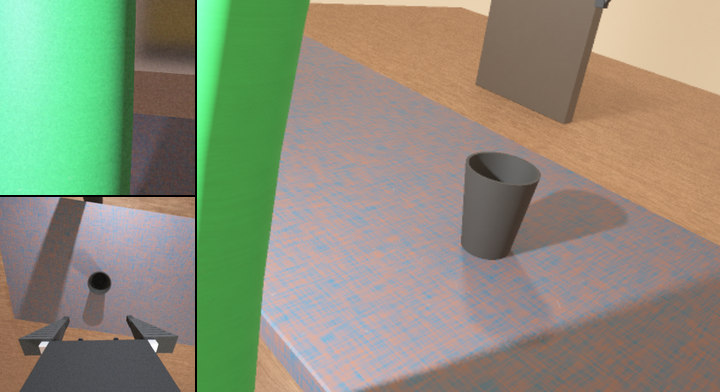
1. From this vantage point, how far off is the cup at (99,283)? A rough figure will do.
About 384 mm from the camera.
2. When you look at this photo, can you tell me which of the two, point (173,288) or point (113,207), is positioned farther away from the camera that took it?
My answer is point (173,288).
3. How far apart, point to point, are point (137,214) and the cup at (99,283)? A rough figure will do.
The distance is about 263 mm.
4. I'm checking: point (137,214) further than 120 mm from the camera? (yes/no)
Yes
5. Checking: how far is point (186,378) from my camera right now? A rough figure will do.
Close to 1574 mm.
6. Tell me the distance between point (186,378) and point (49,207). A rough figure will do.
Around 2742 mm, point to point.
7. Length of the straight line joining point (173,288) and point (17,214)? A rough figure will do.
roughly 647 mm
